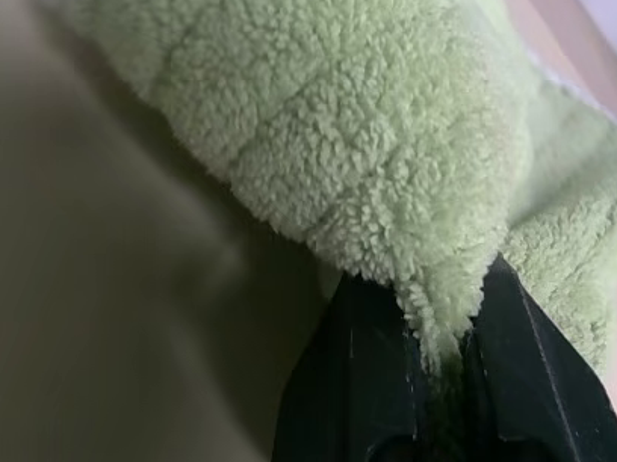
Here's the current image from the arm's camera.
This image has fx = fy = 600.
How far into the scene is the surface at x=52, y=113, counting from the camera, in mm? Answer: 92mm
i need the depth for the surface at x=239, y=112
Answer in mm. Answer: 72mm
Give me the direct distance from the surface at x=182, y=8 to the surface at x=162, y=332. Answer in mm. Answer: 47mm
